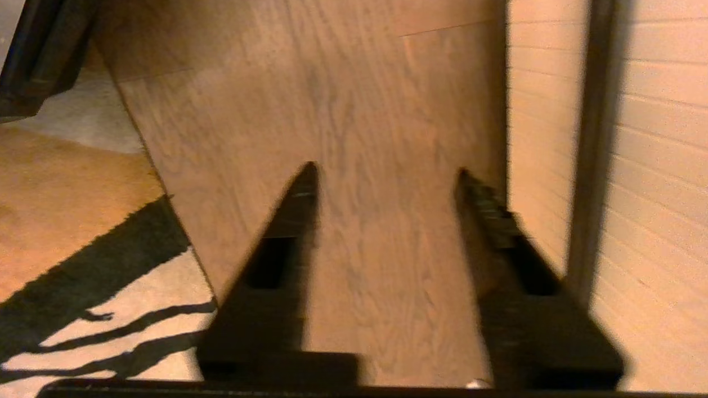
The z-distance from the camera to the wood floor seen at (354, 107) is 19.9 inches.
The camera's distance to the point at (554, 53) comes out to 12.1 inches.
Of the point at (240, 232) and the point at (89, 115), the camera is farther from the point at (240, 232).
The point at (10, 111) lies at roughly 9.9 inches from the camera.
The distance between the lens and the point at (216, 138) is 19.3 inches.
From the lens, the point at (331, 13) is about 18.2 inches away.
